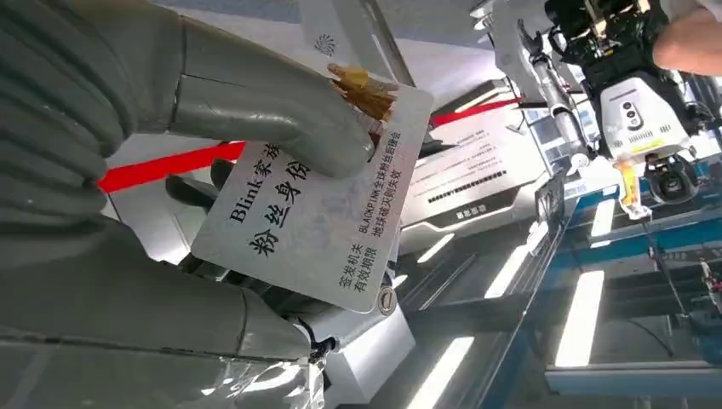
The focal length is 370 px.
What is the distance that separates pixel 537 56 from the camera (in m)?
1.881

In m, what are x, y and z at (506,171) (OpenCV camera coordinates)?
(3.216, -0.785, 8.158)

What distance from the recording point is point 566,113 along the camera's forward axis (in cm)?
192.7

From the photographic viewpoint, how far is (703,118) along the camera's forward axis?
5.308ft

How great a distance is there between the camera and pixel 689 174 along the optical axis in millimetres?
1787

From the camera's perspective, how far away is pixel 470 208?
8.675m

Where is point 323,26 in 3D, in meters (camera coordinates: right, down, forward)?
(-0.137, -0.647, 1.318)

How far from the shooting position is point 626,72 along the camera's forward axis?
1660 millimetres

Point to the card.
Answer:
(319, 217)

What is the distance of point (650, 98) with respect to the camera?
161.1 centimetres

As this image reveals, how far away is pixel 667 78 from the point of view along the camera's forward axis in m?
1.613
